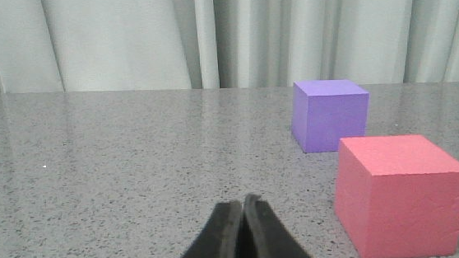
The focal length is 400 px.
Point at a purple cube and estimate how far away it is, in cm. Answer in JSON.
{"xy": [331, 107], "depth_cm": 39.1}
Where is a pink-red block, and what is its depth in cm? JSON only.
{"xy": [401, 189], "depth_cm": 23.5}
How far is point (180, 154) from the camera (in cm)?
40.6
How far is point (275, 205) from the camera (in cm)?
31.3
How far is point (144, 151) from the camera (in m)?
0.414
